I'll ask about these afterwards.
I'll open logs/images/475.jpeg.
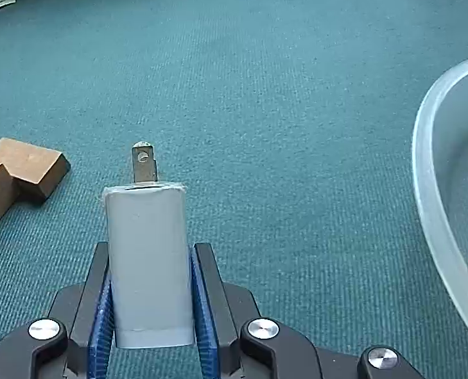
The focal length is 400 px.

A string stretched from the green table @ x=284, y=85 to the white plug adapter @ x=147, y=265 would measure 7.7 in.
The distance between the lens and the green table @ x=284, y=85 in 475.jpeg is 10.4 in.
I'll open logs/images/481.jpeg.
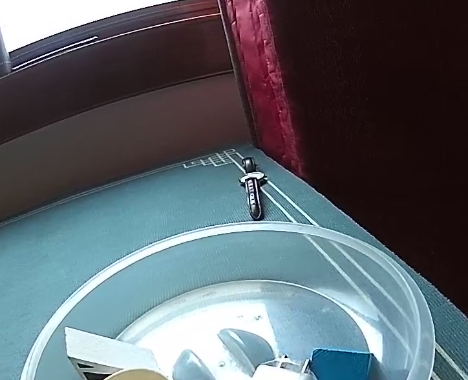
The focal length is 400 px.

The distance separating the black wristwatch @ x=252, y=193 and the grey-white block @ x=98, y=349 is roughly 9.9 in.
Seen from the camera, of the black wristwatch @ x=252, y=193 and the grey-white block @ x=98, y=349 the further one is the black wristwatch.
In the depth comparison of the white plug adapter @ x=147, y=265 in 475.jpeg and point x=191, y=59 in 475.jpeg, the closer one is the white plug adapter @ x=147, y=265 in 475.jpeg.
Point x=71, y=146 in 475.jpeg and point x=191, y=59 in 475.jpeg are 4.6 in apart.
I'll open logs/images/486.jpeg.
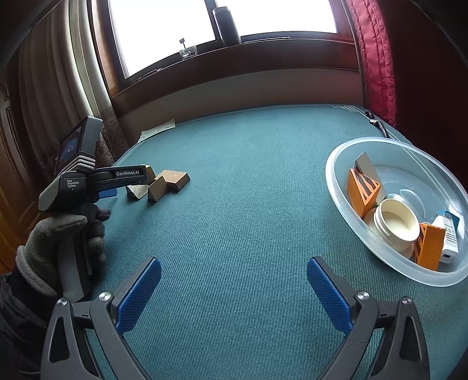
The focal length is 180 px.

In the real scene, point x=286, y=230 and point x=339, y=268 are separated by 2.5 in, point to point.
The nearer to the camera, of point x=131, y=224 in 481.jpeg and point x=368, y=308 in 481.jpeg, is point x=368, y=308 in 481.jpeg.
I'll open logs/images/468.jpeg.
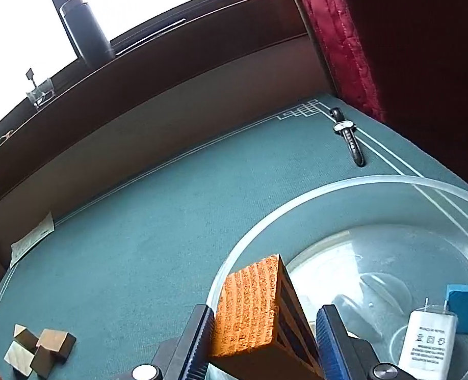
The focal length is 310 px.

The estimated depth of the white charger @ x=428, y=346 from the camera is 5.2 in.
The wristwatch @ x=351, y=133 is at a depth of 15.0 in.
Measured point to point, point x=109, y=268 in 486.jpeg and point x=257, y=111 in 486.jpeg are 20.8 in apart.
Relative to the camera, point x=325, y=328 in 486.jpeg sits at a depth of 3.8 in.
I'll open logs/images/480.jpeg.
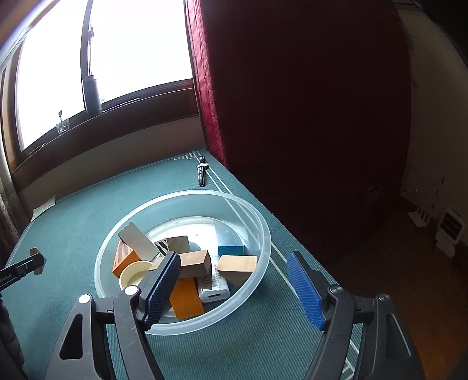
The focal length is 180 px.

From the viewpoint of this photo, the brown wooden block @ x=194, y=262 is 6.2 in away.
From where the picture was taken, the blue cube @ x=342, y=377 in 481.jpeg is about 6.9 in away.
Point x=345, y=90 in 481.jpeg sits 18.2 in from the camera.
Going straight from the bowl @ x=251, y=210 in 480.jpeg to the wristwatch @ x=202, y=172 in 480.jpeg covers 8.4 in.
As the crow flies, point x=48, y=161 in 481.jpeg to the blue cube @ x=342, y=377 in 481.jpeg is 24.7 in.
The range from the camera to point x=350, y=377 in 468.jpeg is 2.6 in.
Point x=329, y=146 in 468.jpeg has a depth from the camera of 16.1 in.
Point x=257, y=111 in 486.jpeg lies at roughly 19.1 in from the camera.
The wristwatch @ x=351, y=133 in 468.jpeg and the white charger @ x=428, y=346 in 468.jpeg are 11.8 in apart.
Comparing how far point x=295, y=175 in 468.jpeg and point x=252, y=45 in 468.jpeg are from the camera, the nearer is point x=295, y=175 in 468.jpeg.
